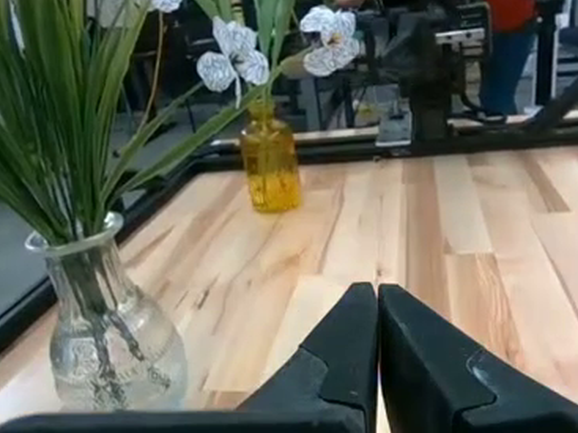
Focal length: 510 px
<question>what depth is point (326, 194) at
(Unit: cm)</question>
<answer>64.8 cm</answer>
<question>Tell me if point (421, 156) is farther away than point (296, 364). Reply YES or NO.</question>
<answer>YES</answer>
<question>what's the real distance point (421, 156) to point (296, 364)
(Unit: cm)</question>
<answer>69.5 cm</answer>
